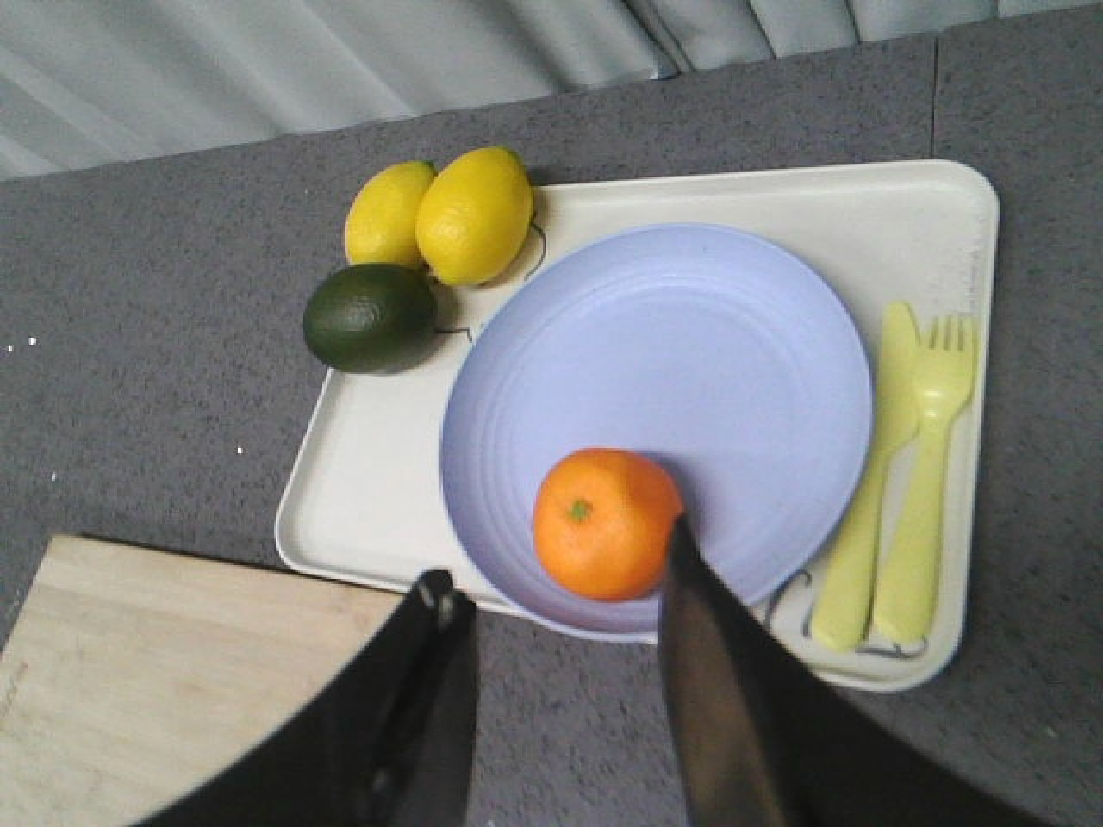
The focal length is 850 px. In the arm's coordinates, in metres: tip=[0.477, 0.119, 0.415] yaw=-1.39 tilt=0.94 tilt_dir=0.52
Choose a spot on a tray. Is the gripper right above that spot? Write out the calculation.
Tray: at (893, 231)
Where the gripper would land: (872, 784)
Gap right in the image ≈ 0.060 m
Gap up in the image ≈ 0.251 m
Image right, in the arm's axes = (cos(yaw), sin(yaw)) = (cos(-1.39), sin(-1.39)) = (0.180, -0.984)
Image up, in the arm's axes = (-sin(yaw), cos(yaw)) = (0.984, 0.180)
Move = gap right × image right + gap up × image up = 0.060 × (0.180, -0.984) + 0.251 × (0.984, 0.180) = (0.258, -0.014) m
Goal = tip + move = (0.477, 0.119) + (0.258, -0.014) = (0.735, 0.105) m
Length of the move = √(0.258² + (-0.014)²) = 0.258 m
Lined up (within 0.02 m)? 0.258 ≥ 0.02, so no
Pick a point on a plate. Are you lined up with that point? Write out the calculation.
Plate: at (686, 345)
Where the gripper would land: (872, 784)
Gap right in the image ≈ -0.052 m
Gap up in the image ≈ 0.216 m
Image right, in the arm's axes = (cos(yaw), sin(yaw)) = (cos(-1.39), sin(-1.39)) = (0.180, -0.984)
Image up, in the arm's axes = (-sin(yaw), cos(yaw)) = (0.984, 0.180)
Move = gap right × image right + gap up × image up = -0.052 × (0.180, -0.984) + 0.216 × (0.984, 0.180) = (0.203, 0.090) m
Goal = tip + move = (0.477, 0.119) + (0.203, 0.090) = (0.680, 0.209) m
Length of the move = √(0.203² + 0.090²) = 0.222 m
Lined up (within 0.02 m)? 0.222 ≥ 0.02, so no
